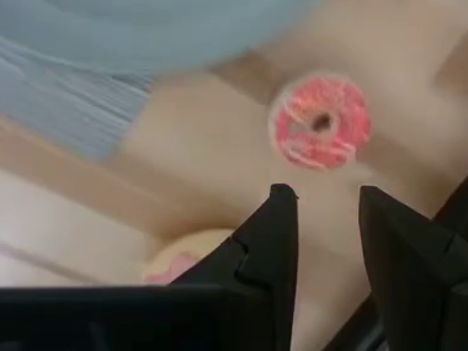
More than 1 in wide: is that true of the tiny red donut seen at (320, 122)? Yes.
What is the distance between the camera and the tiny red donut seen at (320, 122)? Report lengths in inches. About 7.5 in from the camera.
